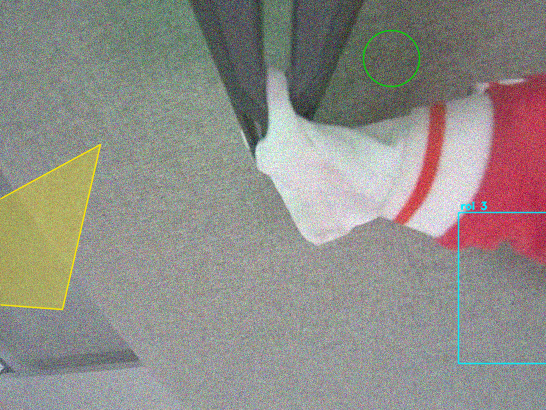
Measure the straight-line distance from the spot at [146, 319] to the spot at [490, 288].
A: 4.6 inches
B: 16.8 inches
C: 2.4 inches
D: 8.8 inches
D

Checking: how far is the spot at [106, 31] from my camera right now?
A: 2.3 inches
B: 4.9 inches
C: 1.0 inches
B

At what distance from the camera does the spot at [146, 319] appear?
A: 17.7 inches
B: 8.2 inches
B

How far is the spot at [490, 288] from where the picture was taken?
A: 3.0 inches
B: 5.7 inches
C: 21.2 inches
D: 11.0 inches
B

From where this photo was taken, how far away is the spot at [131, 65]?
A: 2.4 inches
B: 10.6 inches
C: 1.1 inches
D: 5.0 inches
D

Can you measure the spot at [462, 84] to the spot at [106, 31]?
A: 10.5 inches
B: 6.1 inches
B

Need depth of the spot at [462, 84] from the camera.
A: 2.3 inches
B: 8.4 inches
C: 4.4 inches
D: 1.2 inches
C

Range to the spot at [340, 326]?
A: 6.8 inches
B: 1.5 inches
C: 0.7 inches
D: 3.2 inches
A

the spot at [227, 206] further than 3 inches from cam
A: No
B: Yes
B

